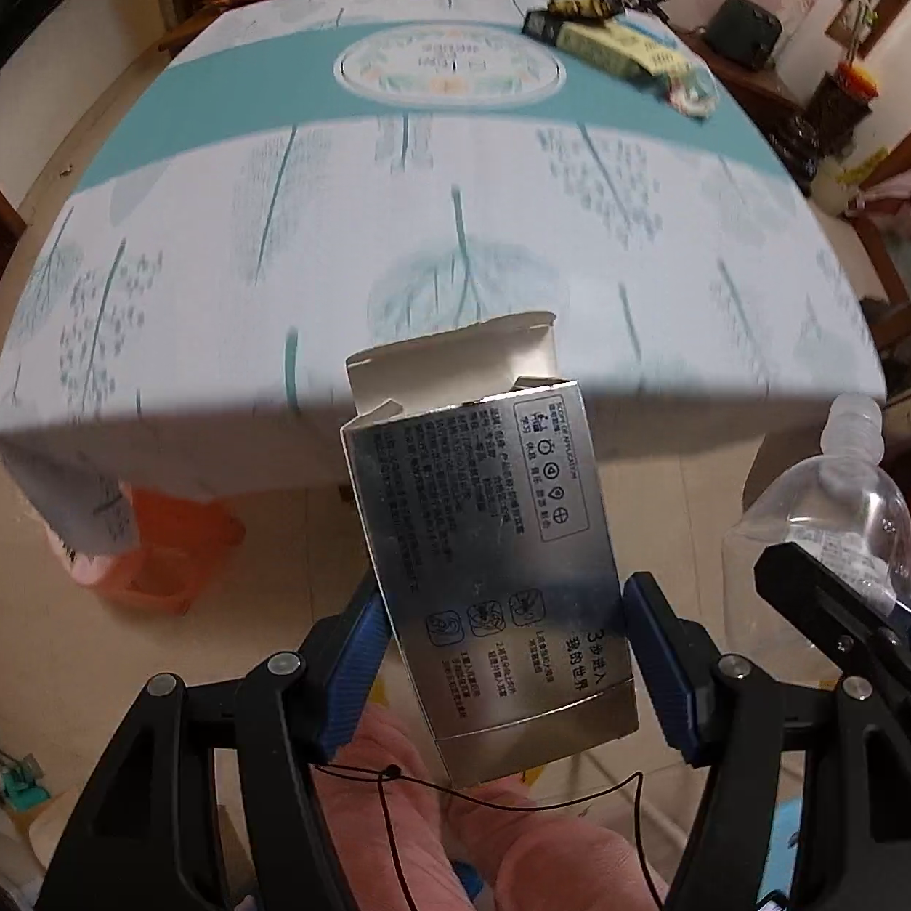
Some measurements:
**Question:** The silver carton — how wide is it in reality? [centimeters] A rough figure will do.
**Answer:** 6 cm

